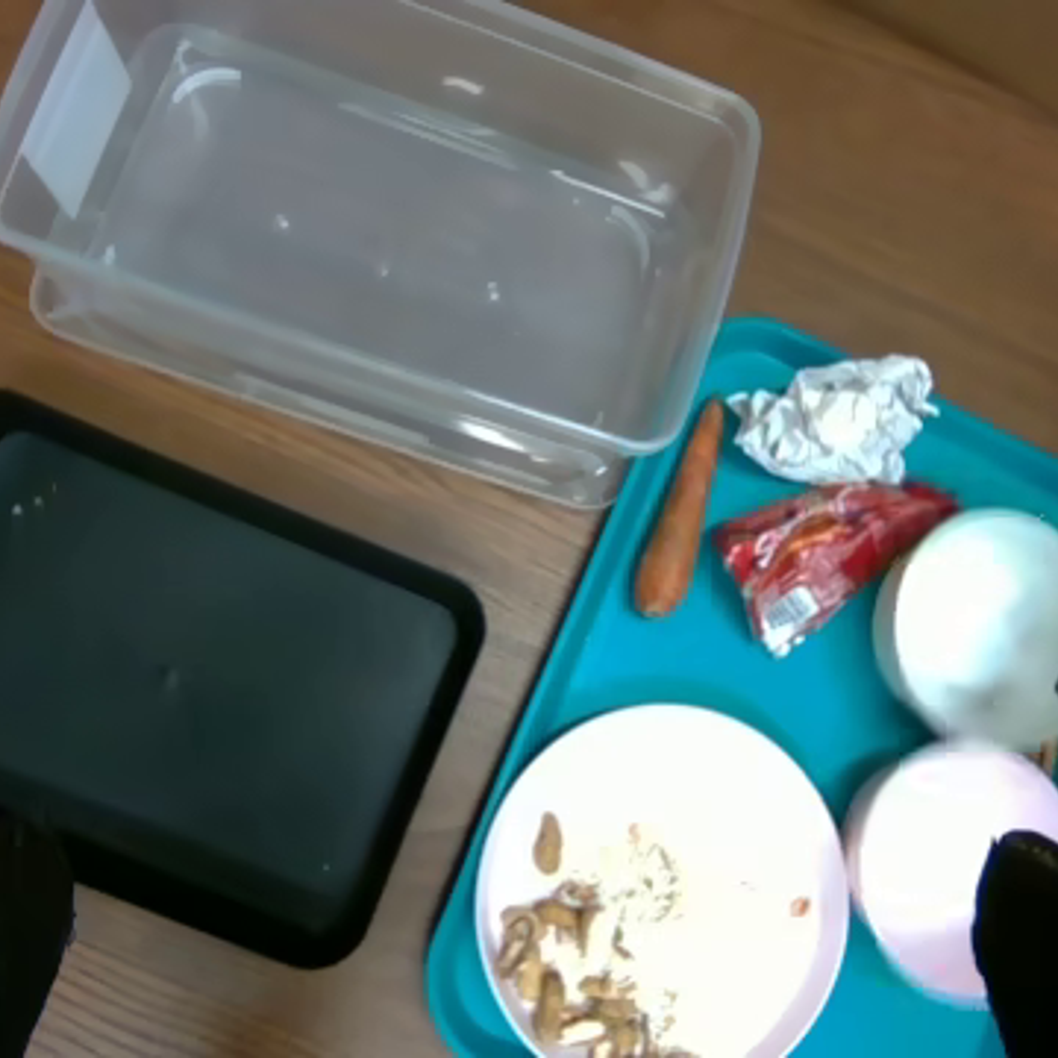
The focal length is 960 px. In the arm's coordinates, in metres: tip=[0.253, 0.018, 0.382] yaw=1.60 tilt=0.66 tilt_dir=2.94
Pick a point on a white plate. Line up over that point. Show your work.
White plate: at (662, 768)
Where the gripper would land: (382, 743)
Gap right in the image ≈ 0.141 m
Gap up in the image ≈ -0.011 m
Image right, in the arm's axes = (cos(yaw), sin(yaw)) = (cos(1.60), sin(1.60)) = (-0.029, 1.000)
Image up, in the arm's axes = (-sin(yaw), cos(yaw)) = (-1.000, -0.029)
Move = gap right × image right + gap up × image up = 0.141 × (-0.029, 1.000) + (-0.011) × (-1.000, -0.029) = (0.007, 0.141) m
Target = tip + move = (0.253, 0.018) + (0.007, 0.141) = (0.260, 0.159) m
Length of the move = √(0.007² + 0.141²) = 0.141 m
Lined up before moving (within 0.02 m)? 0.141 ≥ 0.02, so no
